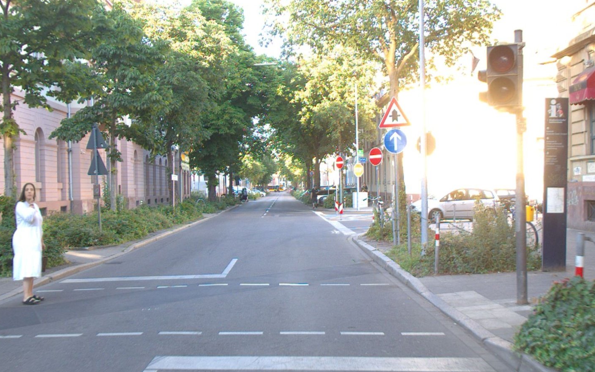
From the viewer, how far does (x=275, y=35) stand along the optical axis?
20.7 m

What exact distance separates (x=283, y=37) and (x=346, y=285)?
1330 cm

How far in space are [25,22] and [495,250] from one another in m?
10.1

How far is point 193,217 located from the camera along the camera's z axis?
119ft

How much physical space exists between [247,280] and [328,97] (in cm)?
4115

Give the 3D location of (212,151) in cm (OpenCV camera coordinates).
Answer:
(-650, -252, 5188)

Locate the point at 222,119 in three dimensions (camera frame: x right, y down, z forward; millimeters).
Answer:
(-5480, -4631, 49381)

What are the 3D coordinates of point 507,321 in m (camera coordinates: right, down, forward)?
(2.42, 1.49, 7.80)

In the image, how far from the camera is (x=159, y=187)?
203 feet

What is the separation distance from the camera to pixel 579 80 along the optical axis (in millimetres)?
18430

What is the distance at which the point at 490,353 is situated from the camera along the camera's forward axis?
6.53m

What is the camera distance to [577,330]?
221 inches

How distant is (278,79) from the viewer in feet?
164

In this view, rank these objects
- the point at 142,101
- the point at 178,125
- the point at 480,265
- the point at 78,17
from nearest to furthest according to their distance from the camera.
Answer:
the point at 480,265
the point at 78,17
the point at 142,101
the point at 178,125

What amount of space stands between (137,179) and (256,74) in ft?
38.0

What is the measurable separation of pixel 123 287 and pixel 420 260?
561 cm

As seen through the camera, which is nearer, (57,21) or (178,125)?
(57,21)

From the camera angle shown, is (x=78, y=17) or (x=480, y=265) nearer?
(x=480, y=265)

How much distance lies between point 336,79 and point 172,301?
39.8 meters

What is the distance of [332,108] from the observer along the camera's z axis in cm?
4730

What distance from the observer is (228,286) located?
36.5 ft

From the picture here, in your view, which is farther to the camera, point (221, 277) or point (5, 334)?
point (221, 277)

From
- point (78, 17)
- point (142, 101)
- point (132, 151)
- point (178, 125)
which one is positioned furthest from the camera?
point (132, 151)
